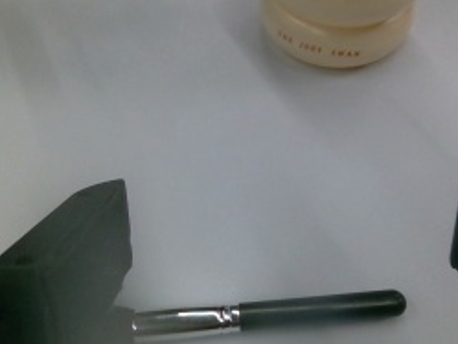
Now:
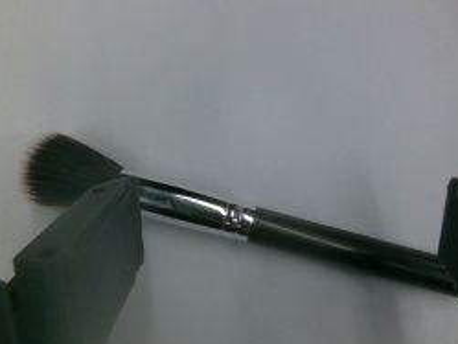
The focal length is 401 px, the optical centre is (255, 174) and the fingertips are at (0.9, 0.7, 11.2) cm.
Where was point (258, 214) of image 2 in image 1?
[242, 307]
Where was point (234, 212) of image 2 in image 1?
[224, 312]
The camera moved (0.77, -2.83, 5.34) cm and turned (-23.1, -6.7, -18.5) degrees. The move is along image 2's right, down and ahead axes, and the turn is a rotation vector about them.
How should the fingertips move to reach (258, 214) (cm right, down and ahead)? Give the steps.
Same point in image 1: (242, 307)
Lens distortion: small
Without the rotation = (242, 307) rotated by (23.1, 6.7, 18.5) degrees = (274, 140)
Parallax in y = 140 − 214 = -74 px
Pixels from centre = 140 − 174 = -34 px
Depth = (focal length × move down − pixels from centre × move ahead) ÷ parallax = (401 × (-2.83) − (-34) × 5.34) ÷ (-74) = (-1134.83 − (-181.56)) ÷ (-74) = -953.27 ÷ (-74) = 12.9 cm
Right of the camera = (x − centre x) × depth ÷ focal length = (258 − 255) × 12.9 ÷ 401 = 0.1 cm
Down from the camera = (y − centre y) × depth ÷ focal length = (214 − 174) × 12.9 ÷ 401 = 1.3 cm
From the fingertips = (right, down, depth) − fingertips = (0.1, 1.3, 12.9) − (0.9, 0.7, 11.2) = (-0.8, 0.6, 1.7) cm
Would the fingertips close on that exact spot? maybe
